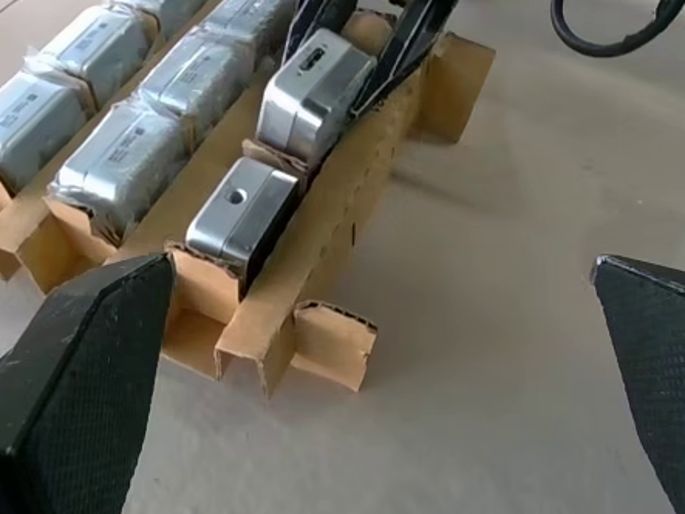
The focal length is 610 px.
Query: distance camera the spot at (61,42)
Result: 23.0 cm from the camera.
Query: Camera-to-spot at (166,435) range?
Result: 18.6 cm or so.
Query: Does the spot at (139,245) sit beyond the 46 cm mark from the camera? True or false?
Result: false
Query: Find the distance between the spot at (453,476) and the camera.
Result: Close to 19.1 cm.
